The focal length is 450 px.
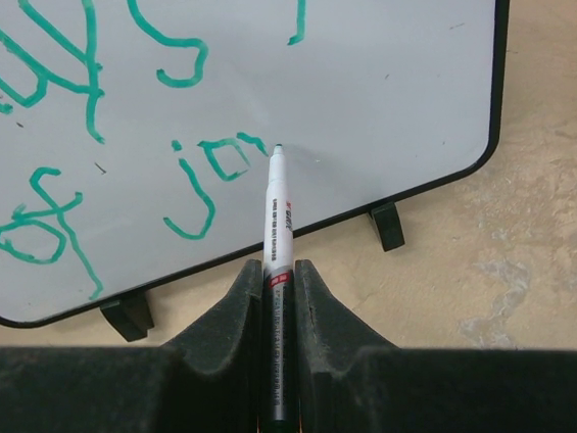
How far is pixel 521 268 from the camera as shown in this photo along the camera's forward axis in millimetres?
256

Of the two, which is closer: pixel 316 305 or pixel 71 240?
pixel 316 305

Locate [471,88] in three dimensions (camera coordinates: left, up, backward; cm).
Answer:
(-8.5, 5.9, -20.6)

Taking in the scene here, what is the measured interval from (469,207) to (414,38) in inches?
4.78

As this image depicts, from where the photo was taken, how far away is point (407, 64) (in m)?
0.192

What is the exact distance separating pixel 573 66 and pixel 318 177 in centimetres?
18.9

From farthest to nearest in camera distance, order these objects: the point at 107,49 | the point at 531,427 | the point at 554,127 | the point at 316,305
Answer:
1. the point at 554,127
2. the point at 107,49
3. the point at 316,305
4. the point at 531,427

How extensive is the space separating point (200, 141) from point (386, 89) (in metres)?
0.086

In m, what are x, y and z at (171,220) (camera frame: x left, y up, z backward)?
(0.060, -0.002, -0.225)

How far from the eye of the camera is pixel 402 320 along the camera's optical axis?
0.258 meters

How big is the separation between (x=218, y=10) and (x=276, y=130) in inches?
2.24

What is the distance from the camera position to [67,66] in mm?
166

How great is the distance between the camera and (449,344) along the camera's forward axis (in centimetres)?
25.2

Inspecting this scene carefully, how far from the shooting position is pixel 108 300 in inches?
10.02

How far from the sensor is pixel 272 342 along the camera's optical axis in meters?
0.109

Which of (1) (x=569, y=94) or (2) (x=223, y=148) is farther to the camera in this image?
(1) (x=569, y=94)

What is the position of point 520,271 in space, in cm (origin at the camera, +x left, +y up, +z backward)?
(-13.4, -3.2, -25.6)

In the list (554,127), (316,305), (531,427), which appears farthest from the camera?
(554,127)

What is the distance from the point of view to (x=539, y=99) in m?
0.277

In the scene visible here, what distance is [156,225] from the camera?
0.225m

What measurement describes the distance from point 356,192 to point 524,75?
0.144 meters

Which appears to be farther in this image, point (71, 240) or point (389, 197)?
point (389, 197)

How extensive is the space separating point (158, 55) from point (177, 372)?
0.157m
